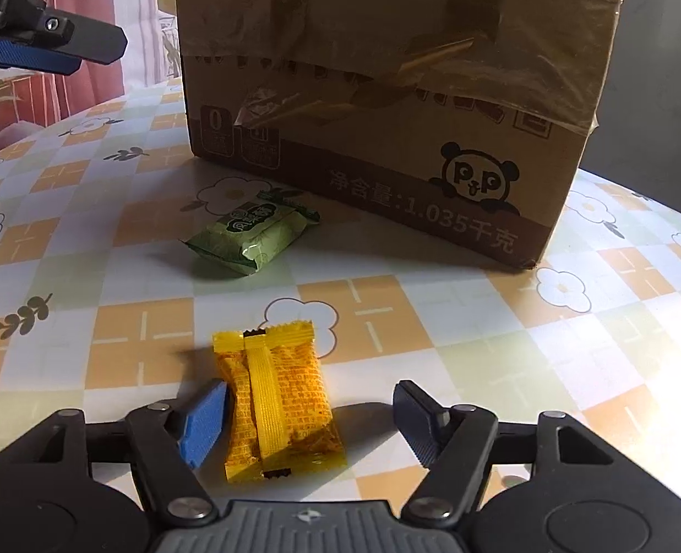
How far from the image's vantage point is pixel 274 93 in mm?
213

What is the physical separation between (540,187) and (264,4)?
0.200 metres

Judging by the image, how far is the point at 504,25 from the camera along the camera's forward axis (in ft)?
0.537

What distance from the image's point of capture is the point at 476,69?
18.4cm

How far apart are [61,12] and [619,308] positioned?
331 mm

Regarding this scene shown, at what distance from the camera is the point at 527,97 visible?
18.1 centimetres

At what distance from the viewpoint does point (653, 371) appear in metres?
0.181

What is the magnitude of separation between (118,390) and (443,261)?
0.624ft

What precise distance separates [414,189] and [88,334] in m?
0.204

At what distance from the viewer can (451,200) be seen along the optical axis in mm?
239

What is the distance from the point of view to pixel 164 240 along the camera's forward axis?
0.244 metres

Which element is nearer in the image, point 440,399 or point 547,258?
point 440,399

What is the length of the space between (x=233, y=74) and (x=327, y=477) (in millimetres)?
263

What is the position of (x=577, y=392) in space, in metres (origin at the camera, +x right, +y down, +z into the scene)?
(0.117, 0.055, 0.171)

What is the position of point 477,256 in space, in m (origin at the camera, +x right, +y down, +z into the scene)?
(0.086, -0.013, 0.248)

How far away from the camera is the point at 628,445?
14.6 centimetres

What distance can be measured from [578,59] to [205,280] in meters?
0.228

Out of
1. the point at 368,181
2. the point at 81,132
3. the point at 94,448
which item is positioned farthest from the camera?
the point at 81,132

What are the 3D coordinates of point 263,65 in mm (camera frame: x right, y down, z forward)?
(-49, -142, 247)

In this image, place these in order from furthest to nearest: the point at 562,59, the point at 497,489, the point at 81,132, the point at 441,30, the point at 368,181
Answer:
the point at 81,132, the point at 368,181, the point at 441,30, the point at 562,59, the point at 497,489

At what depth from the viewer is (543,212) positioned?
212 millimetres

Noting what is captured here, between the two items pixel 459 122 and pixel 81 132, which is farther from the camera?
pixel 81 132

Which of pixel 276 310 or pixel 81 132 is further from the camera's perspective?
pixel 81 132
